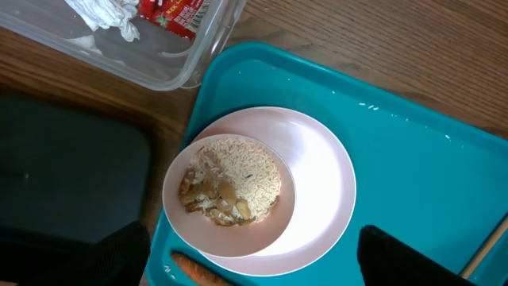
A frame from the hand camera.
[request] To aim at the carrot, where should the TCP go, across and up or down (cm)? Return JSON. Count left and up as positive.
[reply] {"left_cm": 6, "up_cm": -19}
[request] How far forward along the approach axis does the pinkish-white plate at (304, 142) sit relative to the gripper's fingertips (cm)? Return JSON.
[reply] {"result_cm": 17}
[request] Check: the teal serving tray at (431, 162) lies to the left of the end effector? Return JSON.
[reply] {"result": false}
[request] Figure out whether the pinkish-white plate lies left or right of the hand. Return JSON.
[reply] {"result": "right"}
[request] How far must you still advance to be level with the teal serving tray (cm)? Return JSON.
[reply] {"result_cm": 18}
